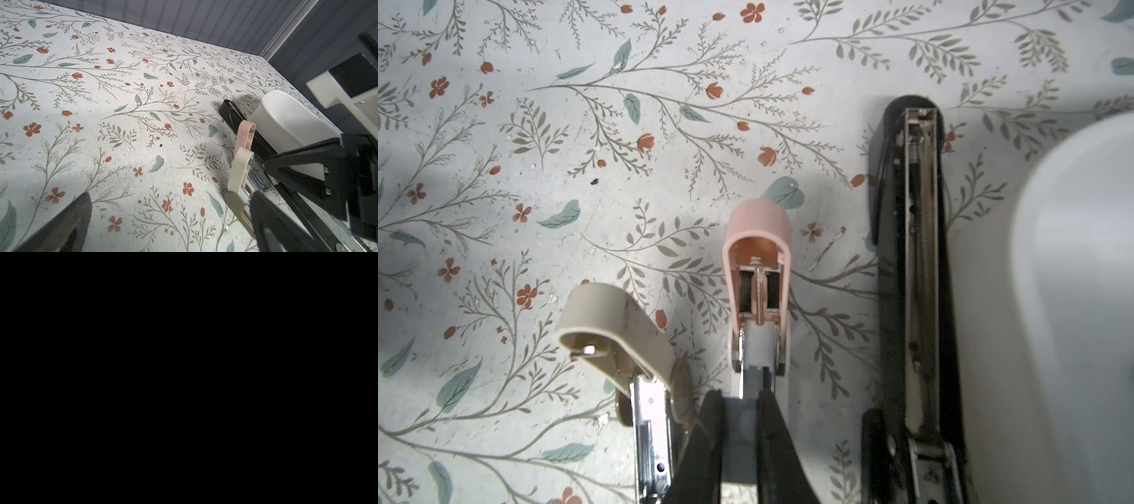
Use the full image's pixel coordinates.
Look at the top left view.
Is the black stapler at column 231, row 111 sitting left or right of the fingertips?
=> right
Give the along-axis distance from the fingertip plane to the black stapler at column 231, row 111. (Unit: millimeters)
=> 222 millimeters
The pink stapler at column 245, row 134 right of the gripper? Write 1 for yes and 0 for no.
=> 1
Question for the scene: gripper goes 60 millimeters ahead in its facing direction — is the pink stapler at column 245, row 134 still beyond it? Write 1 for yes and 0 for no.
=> 1
